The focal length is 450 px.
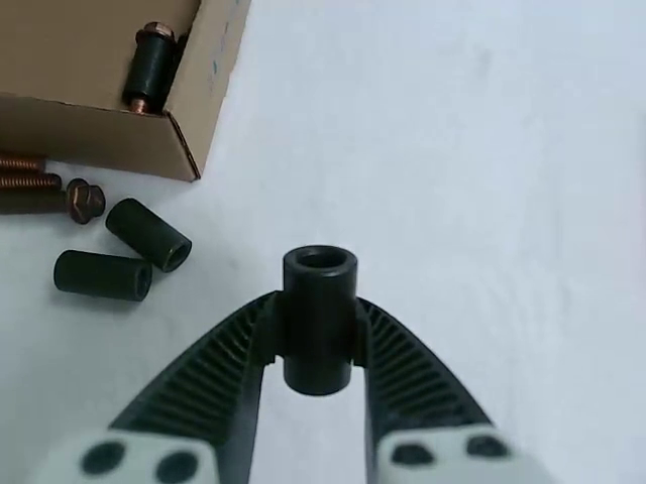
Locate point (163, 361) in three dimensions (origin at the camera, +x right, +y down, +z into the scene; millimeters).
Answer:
(-71, 50, 191)

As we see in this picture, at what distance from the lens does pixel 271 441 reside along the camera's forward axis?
181 millimetres

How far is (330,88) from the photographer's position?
248mm

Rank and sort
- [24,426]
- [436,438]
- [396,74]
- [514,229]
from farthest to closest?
[396,74]
[514,229]
[24,426]
[436,438]

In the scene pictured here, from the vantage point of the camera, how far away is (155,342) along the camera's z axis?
7.61 inches

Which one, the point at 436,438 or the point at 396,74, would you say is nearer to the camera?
the point at 436,438

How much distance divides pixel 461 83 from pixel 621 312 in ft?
0.463

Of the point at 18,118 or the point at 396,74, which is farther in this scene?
the point at 396,74

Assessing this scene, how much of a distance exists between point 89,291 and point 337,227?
0.110 m

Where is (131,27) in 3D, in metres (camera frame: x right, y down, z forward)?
(-0.111, -0.119, 0.254)

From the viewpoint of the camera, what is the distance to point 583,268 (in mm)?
215

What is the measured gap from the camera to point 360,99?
0.807ft

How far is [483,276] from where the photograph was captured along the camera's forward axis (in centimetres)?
21.1

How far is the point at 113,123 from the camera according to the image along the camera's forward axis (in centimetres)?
18.8

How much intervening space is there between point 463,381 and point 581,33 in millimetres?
218

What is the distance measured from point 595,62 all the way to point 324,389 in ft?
0.822

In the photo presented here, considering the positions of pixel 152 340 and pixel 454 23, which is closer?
pixel 152 340

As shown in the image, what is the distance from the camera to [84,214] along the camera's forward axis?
7.94 inches

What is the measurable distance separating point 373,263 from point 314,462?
8.7 centimetres

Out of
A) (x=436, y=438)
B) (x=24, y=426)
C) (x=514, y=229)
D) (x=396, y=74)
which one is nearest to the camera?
(x=436, y=438)

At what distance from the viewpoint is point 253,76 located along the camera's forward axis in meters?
0.248

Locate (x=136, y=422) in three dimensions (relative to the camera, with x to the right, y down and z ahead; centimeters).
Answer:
(-3.5, 3.2, 8.1)

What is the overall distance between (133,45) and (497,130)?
201 millimetres
